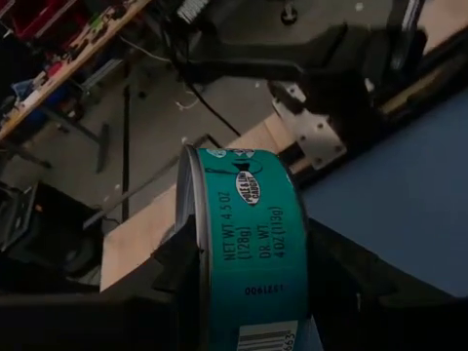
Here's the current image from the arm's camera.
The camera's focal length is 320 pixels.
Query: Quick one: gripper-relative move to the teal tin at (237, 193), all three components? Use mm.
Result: 9 mm left, 20 mm up and 12 mm back.
